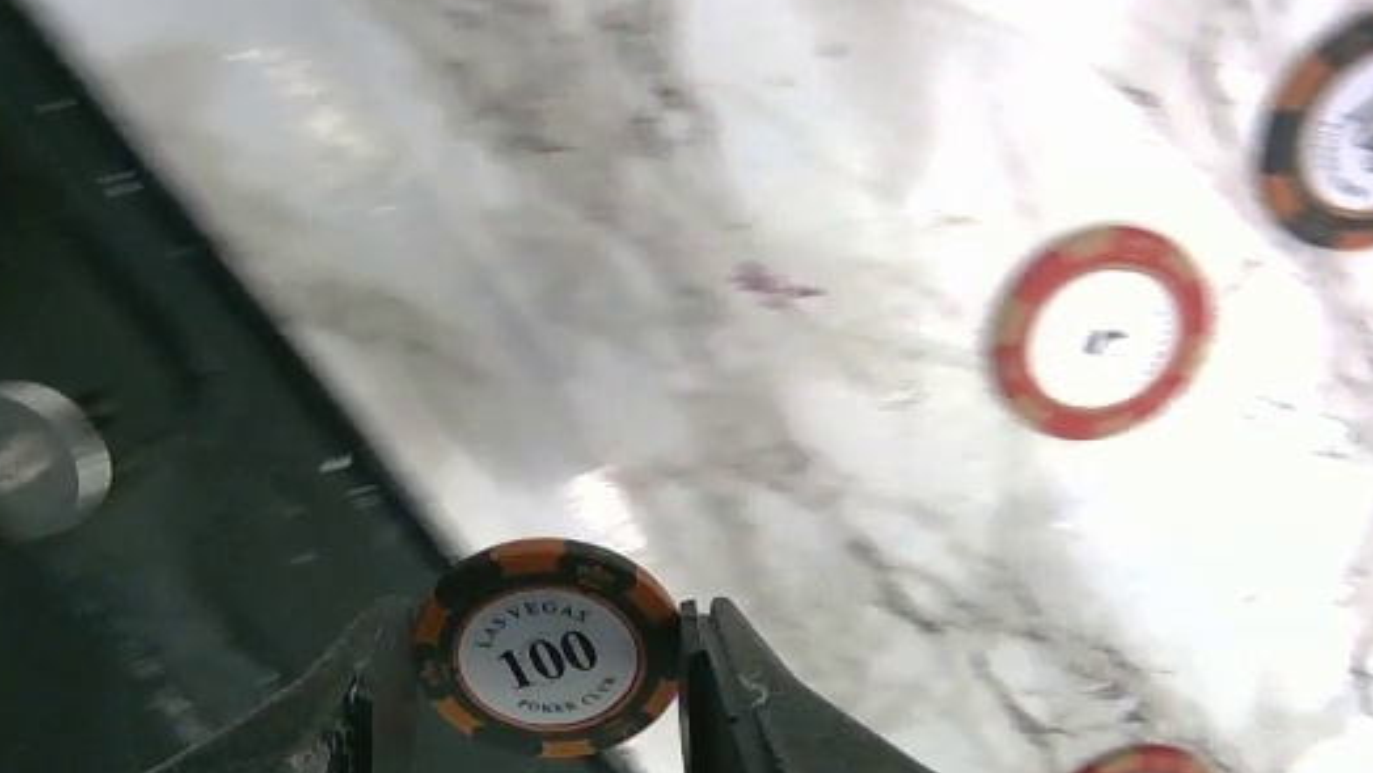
nearest to cam (the red-edged chip at (x=1104, y=326)|the stray poker chip at (x=543, y=640)): stray poker chip
width of the red-edged chip at (x=1104, y=326) (centimeters): 3.9
